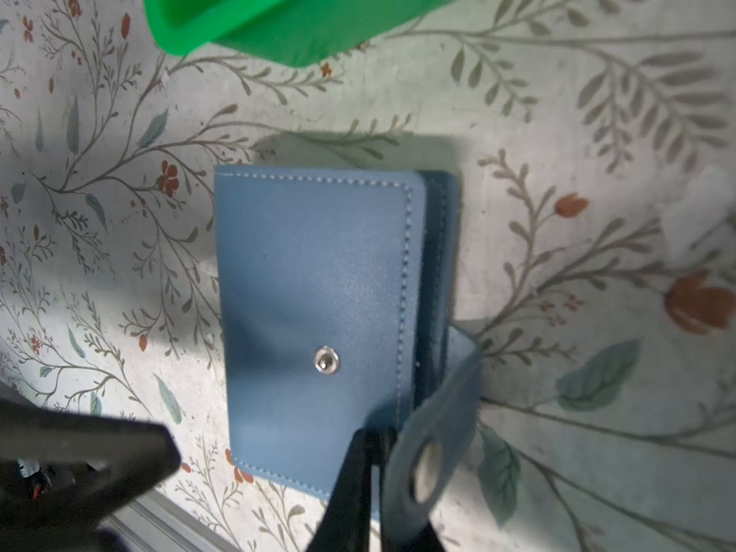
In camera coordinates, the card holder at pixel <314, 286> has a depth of 9 centimeters.
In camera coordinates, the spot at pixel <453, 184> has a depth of 8 centimeters.
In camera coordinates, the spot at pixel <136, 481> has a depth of 8 centimeters.
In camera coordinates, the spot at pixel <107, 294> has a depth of 19 centimeters.
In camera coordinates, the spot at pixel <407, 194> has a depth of 8 centimeters.
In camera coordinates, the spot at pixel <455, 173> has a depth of 8 centimeters.
